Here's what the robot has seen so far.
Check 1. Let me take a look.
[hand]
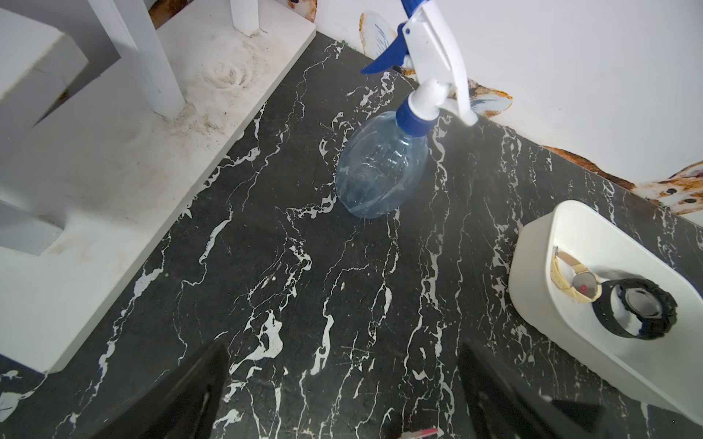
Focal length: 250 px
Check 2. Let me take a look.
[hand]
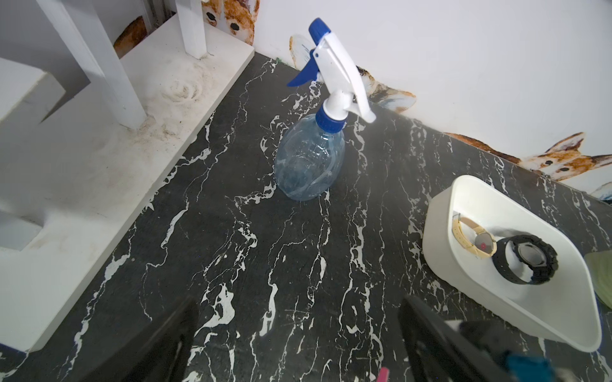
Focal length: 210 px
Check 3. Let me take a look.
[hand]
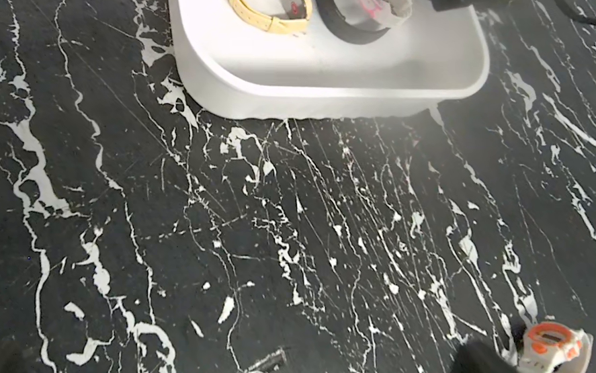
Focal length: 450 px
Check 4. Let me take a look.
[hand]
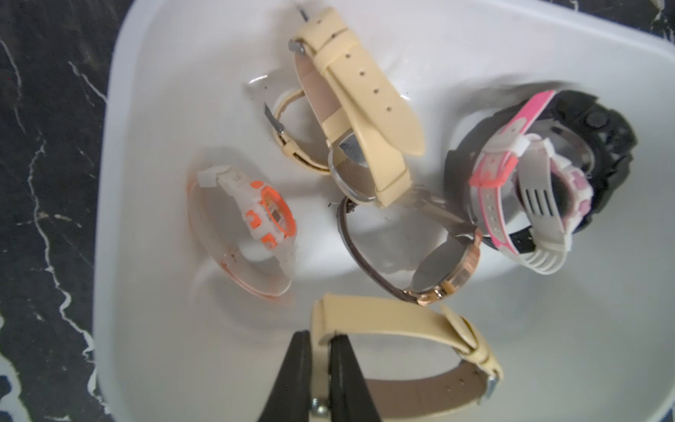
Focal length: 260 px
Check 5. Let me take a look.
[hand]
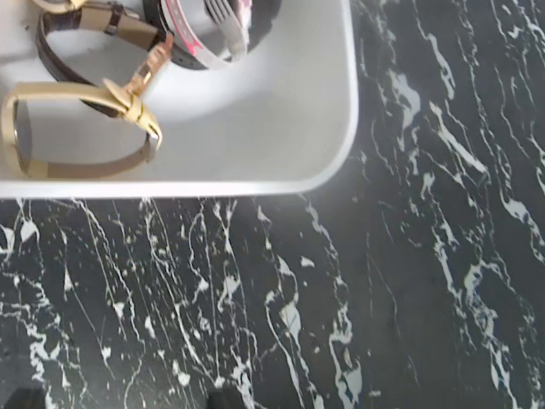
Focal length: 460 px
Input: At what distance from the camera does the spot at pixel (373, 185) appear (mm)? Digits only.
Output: 363
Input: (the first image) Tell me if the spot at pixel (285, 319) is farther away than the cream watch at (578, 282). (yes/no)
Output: no
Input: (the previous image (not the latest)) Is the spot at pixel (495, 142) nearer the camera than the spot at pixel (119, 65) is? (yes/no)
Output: no
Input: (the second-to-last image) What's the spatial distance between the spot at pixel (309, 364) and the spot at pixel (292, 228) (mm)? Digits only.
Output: 57
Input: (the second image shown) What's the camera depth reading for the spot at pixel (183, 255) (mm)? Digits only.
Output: 252
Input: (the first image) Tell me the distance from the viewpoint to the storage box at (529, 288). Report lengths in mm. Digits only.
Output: 280
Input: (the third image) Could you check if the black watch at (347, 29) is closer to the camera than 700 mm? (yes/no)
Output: yes
